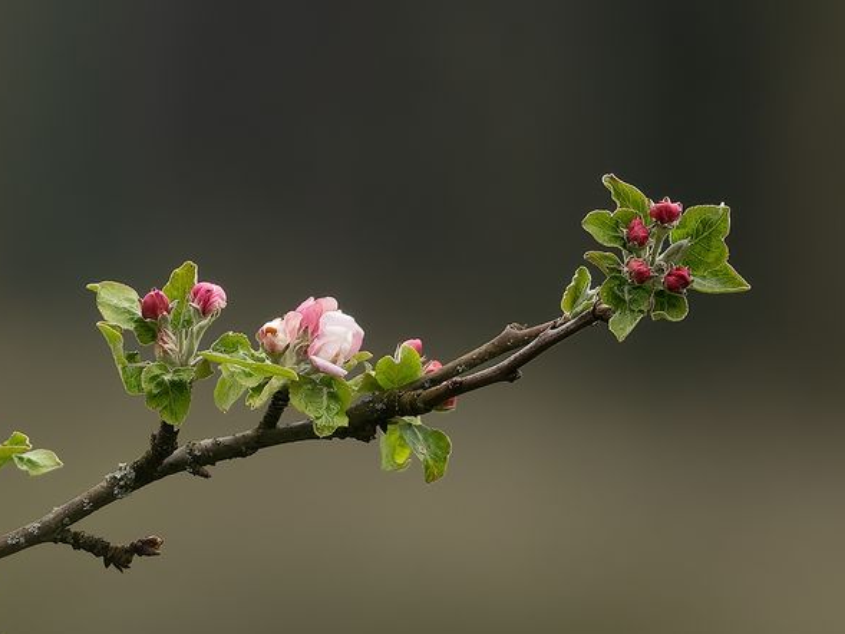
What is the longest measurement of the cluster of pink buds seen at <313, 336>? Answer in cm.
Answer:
3.3 cm.
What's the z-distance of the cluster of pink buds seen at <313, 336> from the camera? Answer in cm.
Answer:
69.1 cm.
